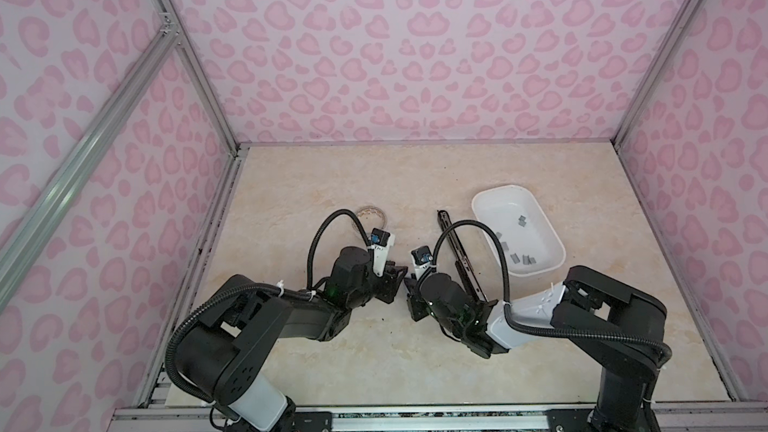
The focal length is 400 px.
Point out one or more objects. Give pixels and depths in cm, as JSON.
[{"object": "black stapler", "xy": [466, 273], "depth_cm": 93.3}, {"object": "white plastic tray", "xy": [530, 243], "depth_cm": 100.8}, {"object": "clear tape roll", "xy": [368, 216], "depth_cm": 106.5}]
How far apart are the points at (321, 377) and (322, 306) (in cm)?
25.6
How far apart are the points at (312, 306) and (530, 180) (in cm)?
74.4
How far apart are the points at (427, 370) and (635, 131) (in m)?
0.911
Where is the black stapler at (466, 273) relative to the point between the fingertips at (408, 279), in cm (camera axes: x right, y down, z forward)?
13.5, -1.0, 2.1
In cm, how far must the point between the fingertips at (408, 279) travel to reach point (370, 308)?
10.7
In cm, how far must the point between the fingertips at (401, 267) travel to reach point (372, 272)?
11.2
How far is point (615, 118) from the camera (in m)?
1.207
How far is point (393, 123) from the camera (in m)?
1.217
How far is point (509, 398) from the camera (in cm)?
79.6
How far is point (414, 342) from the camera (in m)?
0.861
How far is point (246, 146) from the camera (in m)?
1.258
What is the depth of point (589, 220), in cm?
105.3
